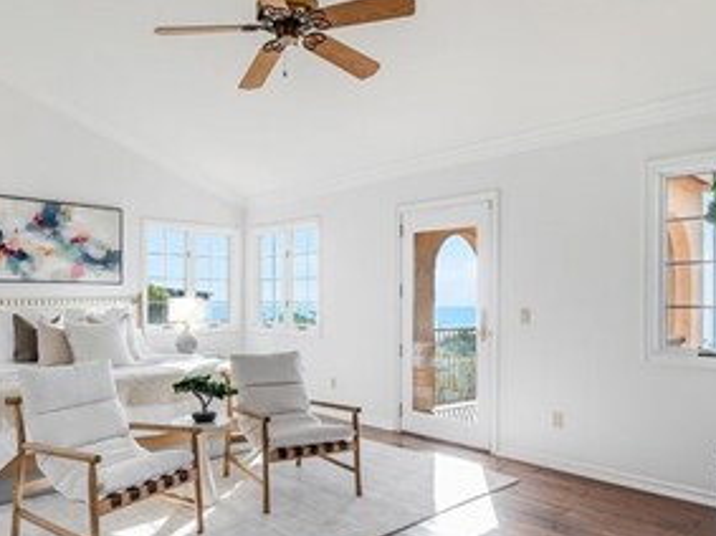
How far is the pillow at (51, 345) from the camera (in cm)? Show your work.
Endpoints: (53, 320), (53, 365)
Actual span ≈ 34.7 cm
Apparent span = 365 - 320 = 45 px
Focal length ≈ 620 px
Distance from the camera = focal length · actual span / apparent span = 620 · 34.7 / 45 = 478.1 cm
